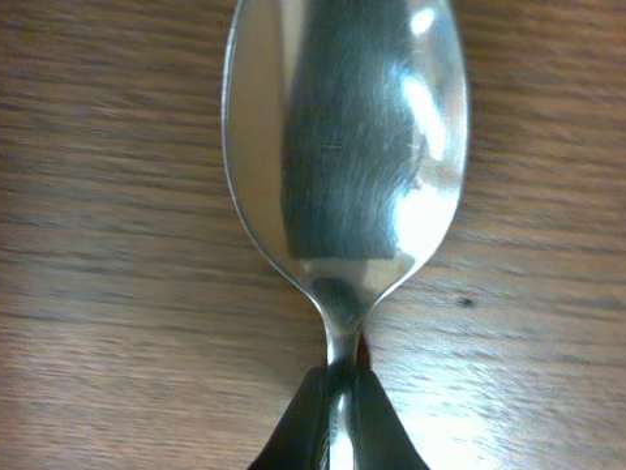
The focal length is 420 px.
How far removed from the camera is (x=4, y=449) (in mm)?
107

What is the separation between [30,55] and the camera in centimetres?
8.1

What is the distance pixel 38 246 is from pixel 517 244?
0.100 m

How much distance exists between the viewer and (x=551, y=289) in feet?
0.287

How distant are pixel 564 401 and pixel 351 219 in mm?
68

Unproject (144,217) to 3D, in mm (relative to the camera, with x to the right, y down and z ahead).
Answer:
(-34, -4, 88)

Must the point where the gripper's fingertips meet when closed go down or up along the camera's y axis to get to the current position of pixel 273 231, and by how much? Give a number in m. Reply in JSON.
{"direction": "up", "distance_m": 0.035}

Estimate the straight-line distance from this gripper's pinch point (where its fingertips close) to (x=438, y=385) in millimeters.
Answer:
23

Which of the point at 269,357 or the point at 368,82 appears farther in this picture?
the point at 269,357

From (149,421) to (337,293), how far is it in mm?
57

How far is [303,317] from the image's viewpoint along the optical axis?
9.3 centimetres

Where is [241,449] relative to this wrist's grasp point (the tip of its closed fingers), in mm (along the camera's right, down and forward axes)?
(-23, 18, 9)

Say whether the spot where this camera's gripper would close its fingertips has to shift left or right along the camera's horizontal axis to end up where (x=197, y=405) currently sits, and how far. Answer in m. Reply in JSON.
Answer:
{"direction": "left", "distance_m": 0.032}

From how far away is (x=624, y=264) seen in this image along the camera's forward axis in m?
0.085

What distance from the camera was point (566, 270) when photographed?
3.39 inches

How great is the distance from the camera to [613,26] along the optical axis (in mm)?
73

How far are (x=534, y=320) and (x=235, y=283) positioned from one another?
65 mm

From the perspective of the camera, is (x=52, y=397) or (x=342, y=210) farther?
(x=52, y=397)

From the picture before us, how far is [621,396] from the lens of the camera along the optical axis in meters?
0.094

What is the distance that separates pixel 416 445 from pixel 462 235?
0.053 m

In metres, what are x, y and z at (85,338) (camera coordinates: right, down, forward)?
(-0.051, 0.023, 0.097)

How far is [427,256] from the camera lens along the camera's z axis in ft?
0.270

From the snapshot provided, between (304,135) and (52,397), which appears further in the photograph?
(52,397)

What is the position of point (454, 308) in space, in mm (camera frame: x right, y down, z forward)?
(31, 16, 90)
